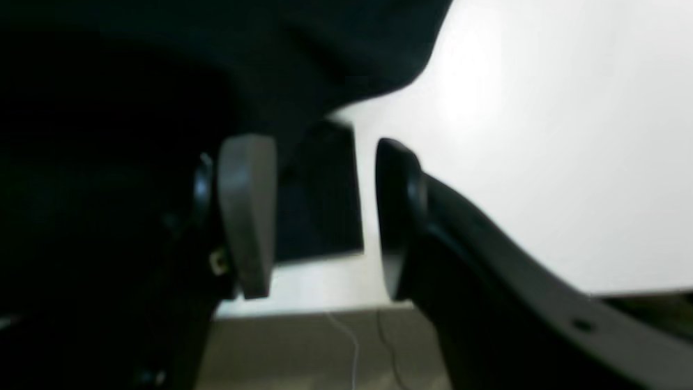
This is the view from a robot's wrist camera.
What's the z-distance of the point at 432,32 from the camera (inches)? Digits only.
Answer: 6.7
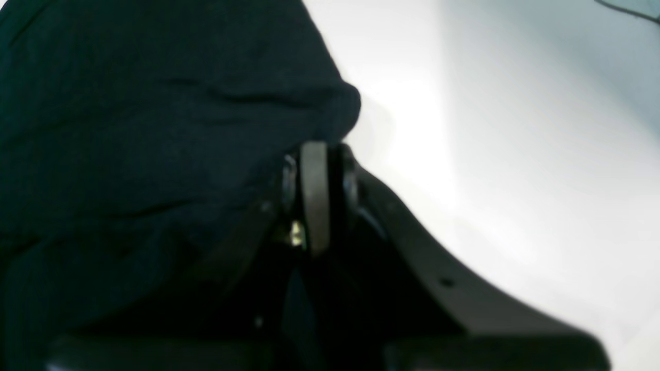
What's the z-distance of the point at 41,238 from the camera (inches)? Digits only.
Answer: 4.5
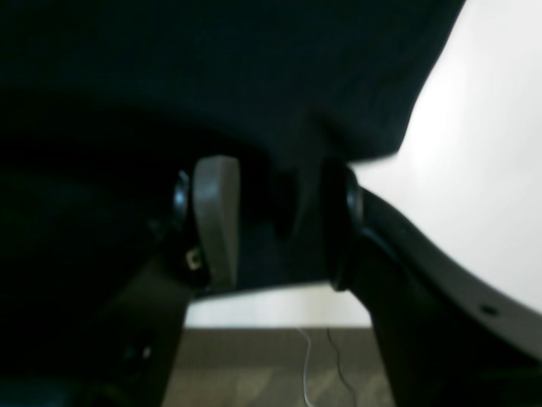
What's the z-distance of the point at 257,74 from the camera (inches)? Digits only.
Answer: 5.9
